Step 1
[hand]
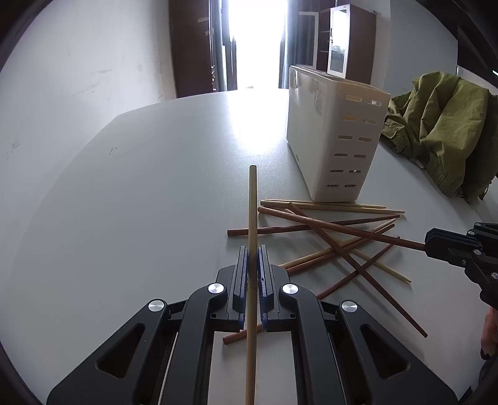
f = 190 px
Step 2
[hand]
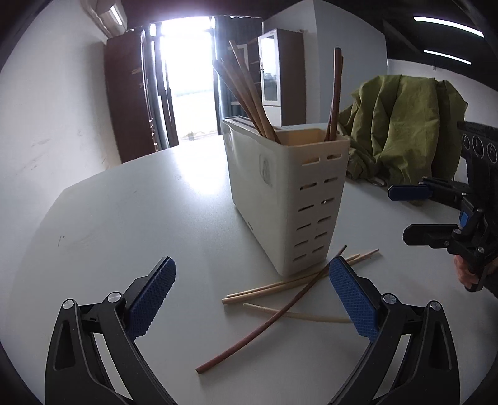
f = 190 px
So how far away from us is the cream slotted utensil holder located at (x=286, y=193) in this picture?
About 0.158 m
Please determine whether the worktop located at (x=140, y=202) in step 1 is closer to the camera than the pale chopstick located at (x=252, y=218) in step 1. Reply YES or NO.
NO
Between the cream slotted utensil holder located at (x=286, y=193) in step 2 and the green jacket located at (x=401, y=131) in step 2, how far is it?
About 0.449 m
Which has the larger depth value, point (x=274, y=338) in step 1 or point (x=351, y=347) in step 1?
Point (x=274, y=338) in step 1
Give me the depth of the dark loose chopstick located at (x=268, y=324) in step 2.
About 0.177 m
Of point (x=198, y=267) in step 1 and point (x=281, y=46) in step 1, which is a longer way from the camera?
Point (x=281, y=46) in step 1
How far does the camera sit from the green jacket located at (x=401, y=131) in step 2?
About 0.356 m
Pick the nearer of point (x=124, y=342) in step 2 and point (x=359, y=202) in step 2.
Point (x=124, y=342) in step 2
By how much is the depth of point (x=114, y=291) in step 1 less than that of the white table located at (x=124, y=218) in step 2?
0.195 m
